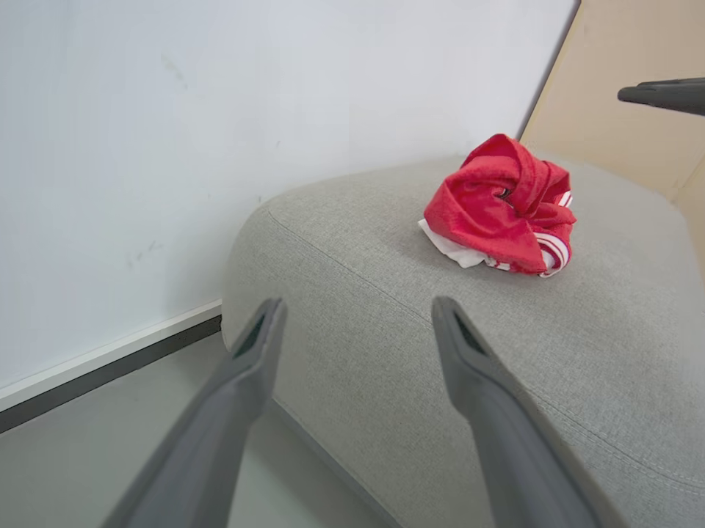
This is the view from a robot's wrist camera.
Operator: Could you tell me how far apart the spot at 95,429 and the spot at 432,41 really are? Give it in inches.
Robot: ~35.1 inches
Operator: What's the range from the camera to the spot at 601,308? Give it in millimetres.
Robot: ~341 millimetres
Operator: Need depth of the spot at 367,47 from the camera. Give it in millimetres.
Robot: ~621 millimetres
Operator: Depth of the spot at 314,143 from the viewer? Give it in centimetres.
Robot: ~64.0 centimetres
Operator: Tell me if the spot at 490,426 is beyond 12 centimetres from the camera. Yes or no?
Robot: no
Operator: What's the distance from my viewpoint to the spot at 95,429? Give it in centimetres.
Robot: ~47.0 centimetres
